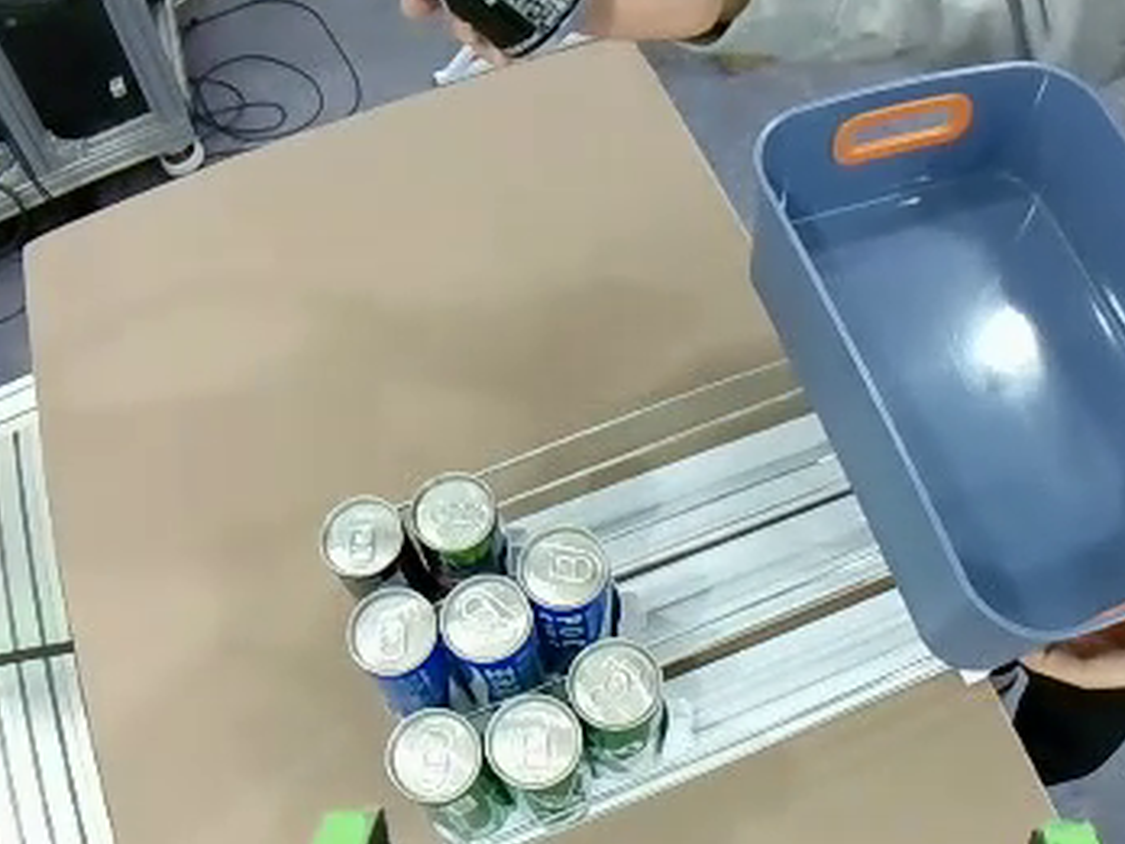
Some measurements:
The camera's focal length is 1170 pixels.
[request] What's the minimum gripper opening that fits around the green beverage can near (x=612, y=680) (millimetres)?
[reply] around 50 millimetres
